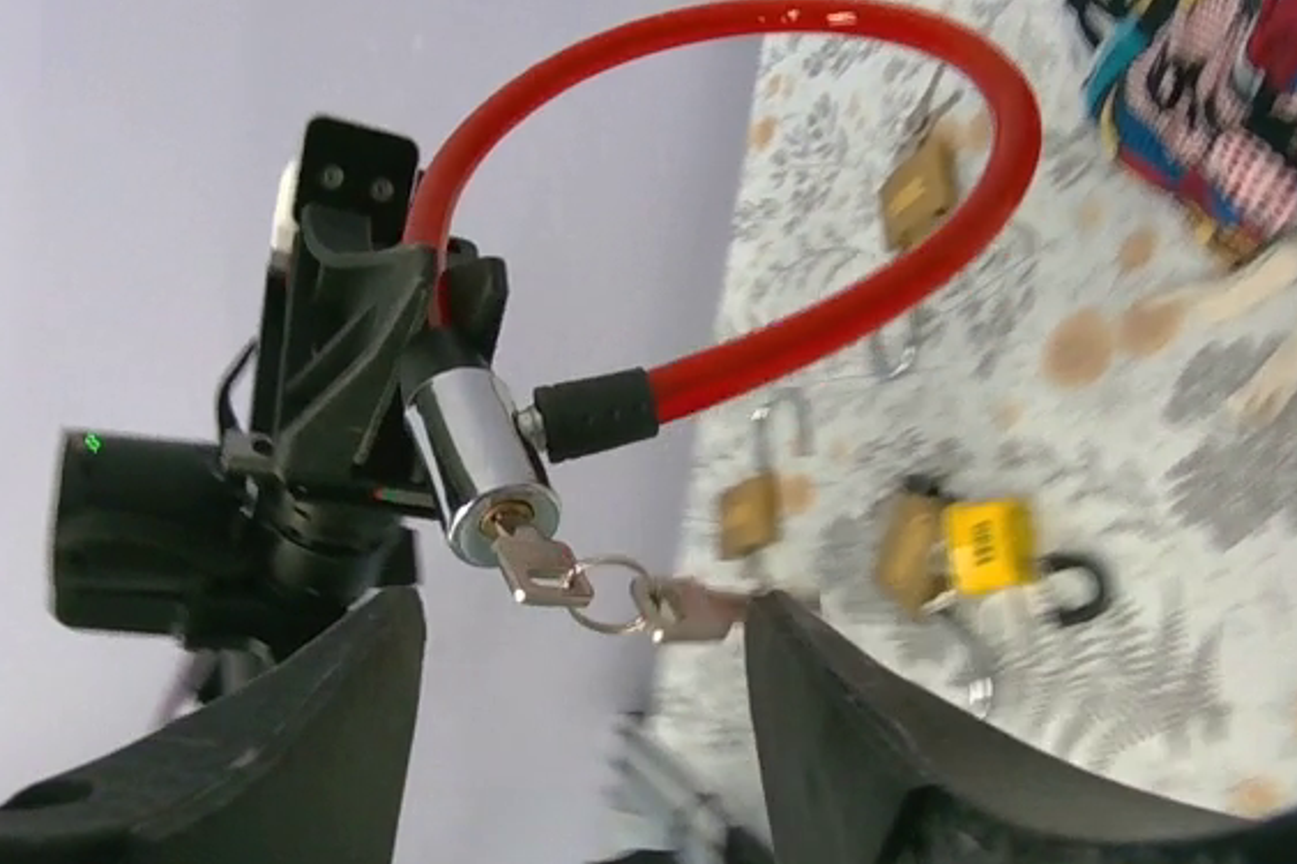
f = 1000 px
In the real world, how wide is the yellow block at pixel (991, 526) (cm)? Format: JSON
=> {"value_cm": 4.1}
